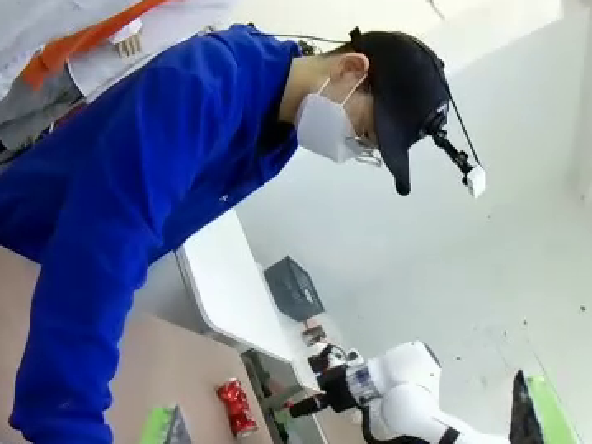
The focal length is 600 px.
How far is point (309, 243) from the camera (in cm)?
350.7
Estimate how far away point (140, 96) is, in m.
0.70
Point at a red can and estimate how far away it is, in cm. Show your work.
Pixel: (231, 393)
Endpoints: (227, 382), (248, 434)
Span in pixels = √((248 − 227)² + (434 − 382)²) = 56 px
Actual span ≈ 12.3 cm
Depth = focal length × actual span ÷ span in pixels = 600 × 12.3 ÷ 56 = 131.8 cm
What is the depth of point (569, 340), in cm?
355.8
